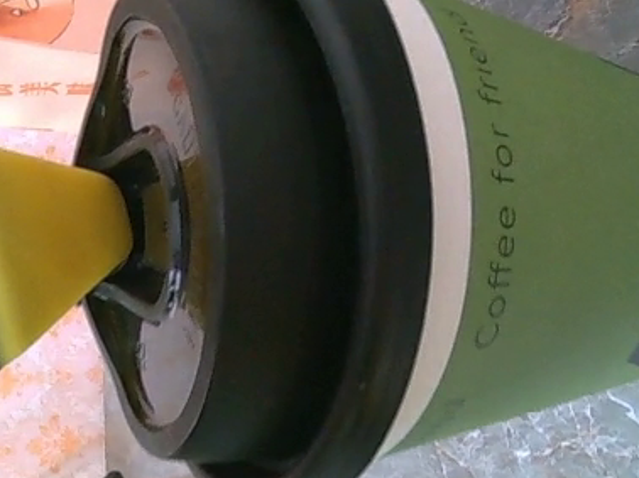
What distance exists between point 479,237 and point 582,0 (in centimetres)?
12.9

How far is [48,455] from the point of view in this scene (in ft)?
2.15

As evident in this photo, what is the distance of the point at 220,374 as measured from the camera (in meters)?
0.08

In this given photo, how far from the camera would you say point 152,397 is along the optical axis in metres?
0.10

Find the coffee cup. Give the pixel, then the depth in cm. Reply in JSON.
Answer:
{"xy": [541, 259], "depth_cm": 9.0}

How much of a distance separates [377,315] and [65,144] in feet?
2.26

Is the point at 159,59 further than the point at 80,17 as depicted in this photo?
No

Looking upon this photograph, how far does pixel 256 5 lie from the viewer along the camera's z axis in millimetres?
88

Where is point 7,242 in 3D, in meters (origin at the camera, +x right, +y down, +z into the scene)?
(-0.047, 0.000, 0.097)

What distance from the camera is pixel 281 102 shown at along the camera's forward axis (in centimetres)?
8.0

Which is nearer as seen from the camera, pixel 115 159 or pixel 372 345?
pixel 372 345

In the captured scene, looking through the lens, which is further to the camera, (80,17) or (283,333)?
(80,17)

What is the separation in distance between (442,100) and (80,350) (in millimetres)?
675

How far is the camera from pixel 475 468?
0.21 m

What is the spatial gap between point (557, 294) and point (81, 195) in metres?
0.08

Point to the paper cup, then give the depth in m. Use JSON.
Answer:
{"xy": [575, 208], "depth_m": 0.094}

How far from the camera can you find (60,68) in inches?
9.90

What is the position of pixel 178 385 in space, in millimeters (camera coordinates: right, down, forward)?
(-20, 21, 93)

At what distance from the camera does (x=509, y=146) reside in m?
0.09
